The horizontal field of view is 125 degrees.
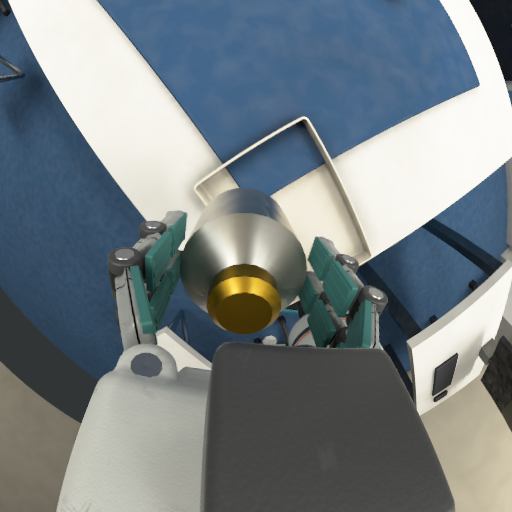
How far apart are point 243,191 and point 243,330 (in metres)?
0.12

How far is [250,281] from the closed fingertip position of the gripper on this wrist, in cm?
3.2

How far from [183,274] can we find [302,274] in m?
0.08

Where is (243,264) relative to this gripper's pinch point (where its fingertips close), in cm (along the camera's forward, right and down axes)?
(-2.0, -0.1, -0.1)

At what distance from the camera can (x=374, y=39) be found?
0.775 ft

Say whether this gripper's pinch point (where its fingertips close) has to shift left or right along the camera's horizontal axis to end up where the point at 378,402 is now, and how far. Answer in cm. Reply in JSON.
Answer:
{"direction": "right", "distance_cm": 2.3}

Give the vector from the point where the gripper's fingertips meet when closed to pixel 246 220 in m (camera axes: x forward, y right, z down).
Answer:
(-0.012, 0.000, -0.027)

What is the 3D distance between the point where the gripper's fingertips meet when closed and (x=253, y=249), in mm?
19

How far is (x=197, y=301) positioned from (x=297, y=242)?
3.15 inches

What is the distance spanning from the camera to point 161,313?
0.12m

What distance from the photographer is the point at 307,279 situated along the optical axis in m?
0.16

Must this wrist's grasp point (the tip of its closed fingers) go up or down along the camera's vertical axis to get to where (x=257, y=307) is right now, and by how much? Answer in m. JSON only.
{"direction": "down", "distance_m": 0.021}

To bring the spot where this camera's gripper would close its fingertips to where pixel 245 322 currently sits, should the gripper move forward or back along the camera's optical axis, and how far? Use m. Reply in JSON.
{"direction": "back", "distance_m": 0.024}

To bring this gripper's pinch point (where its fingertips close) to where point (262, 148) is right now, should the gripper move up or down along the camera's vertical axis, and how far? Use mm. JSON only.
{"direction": "up", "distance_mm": 169}

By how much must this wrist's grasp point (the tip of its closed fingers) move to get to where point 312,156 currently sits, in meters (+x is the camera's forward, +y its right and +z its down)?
(0.189, 0.095, -0.162)

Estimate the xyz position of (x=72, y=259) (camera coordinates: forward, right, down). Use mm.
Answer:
(1207, -1200, 23)

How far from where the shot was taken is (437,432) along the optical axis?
133.3 cm

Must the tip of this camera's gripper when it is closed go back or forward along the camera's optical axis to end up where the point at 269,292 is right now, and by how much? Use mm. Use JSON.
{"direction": "back", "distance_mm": 28}

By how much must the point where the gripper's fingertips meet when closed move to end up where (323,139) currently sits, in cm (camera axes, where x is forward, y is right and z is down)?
(17.6, 11.2, -18.8)

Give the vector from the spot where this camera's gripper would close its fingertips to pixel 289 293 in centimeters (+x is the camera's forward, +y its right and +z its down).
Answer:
(0.4, 2.8, 1.9)
